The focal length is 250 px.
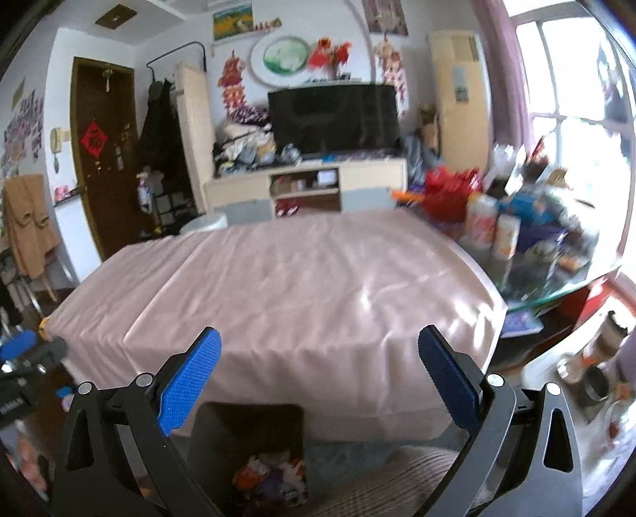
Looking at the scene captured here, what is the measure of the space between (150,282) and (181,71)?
1677mm

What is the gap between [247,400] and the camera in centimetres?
34.2

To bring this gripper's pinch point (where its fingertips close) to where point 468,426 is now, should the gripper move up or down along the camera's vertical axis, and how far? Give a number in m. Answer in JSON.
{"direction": "down", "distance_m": 0.020}

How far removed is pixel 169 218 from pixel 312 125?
161.0 cm

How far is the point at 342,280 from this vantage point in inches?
15.89

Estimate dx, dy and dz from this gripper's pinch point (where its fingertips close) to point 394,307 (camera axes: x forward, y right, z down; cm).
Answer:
(19.6, 10.7, 2.6)

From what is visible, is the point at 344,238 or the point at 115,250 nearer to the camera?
the point at 344,238

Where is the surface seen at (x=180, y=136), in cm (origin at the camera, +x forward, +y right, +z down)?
(172.9, -122.5, -112.3)

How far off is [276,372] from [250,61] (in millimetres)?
2423

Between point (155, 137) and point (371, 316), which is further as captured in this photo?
point (155, 137)

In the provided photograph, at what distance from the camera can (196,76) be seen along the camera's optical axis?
136.8 cm

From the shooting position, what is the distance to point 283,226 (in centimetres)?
68.7

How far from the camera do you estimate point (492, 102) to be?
4.175ft

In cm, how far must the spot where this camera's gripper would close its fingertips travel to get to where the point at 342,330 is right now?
18.0

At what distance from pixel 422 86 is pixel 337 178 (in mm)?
1339

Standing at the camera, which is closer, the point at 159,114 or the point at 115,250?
the point at 159,114

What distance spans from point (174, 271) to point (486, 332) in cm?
61.4

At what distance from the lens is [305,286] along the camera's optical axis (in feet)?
1.31

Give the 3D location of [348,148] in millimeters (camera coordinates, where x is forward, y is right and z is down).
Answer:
(1868, 257, -938)

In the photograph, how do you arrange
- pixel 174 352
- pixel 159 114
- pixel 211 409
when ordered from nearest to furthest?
pixel 174 352 < pixel 211 409 < pixel 159 114

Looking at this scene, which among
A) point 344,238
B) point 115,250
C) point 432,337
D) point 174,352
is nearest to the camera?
point 432,337

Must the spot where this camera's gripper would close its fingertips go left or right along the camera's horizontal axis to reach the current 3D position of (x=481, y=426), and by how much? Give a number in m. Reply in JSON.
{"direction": "right", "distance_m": 0.045}

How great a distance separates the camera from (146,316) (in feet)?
1.15

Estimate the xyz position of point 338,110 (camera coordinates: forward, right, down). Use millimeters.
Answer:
(1739, 177, -1248)

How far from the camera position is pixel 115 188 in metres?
1.78

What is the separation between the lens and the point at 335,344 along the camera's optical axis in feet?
0.93

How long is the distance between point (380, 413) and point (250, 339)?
0.768ft
